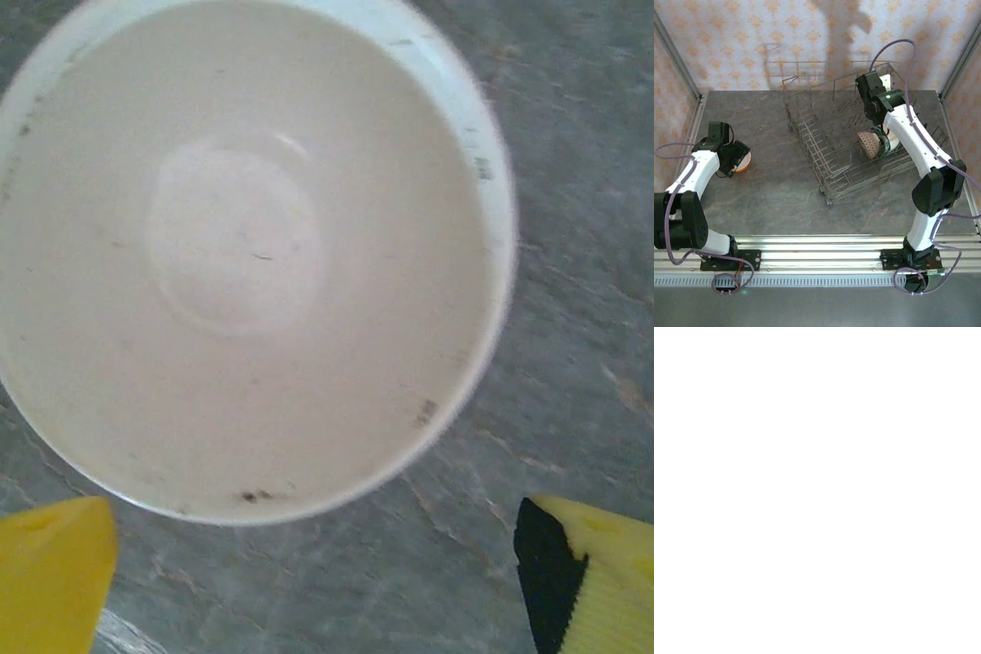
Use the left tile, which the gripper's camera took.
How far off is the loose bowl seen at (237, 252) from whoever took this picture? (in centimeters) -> approximately 14.6 cm
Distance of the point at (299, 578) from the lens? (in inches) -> approximately 7.8 in
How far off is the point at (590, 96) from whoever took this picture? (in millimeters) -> approximately 206 mm
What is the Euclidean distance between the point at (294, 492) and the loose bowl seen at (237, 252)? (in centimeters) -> approximately 6.5 cm
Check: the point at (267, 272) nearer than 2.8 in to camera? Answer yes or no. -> no
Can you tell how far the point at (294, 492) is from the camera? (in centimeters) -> approximately 12.5 cm
